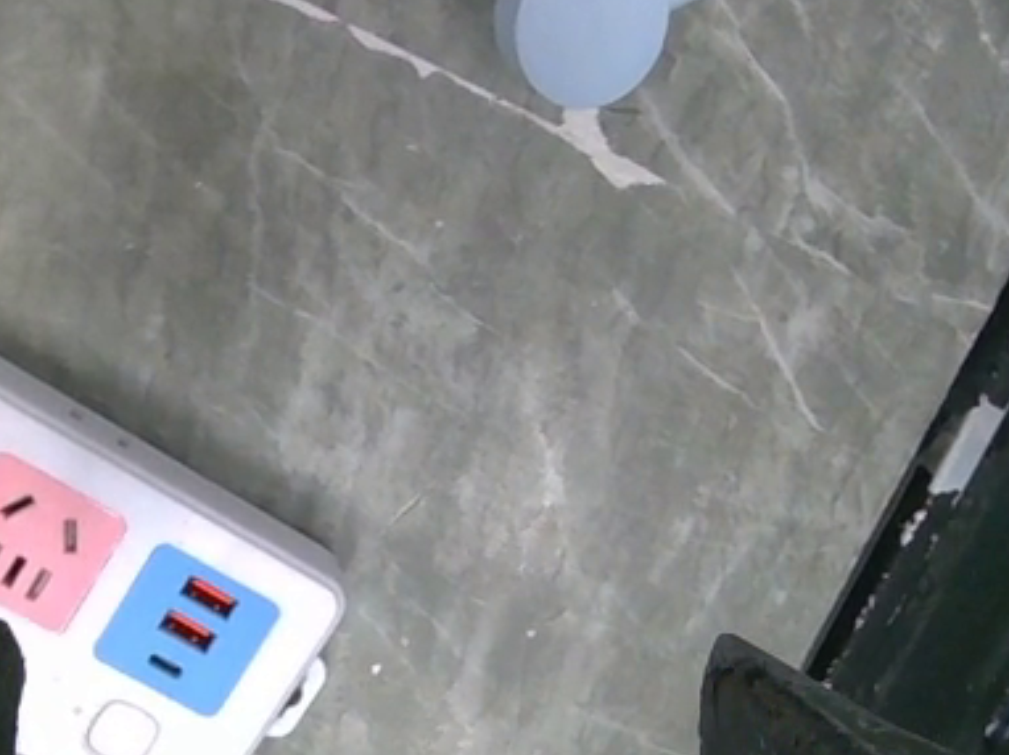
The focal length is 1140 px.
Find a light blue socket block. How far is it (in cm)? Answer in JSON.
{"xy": [133, 642], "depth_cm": 27.5}
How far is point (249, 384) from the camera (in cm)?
29.3
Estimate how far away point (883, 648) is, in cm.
33.7
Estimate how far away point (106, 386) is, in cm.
28.8
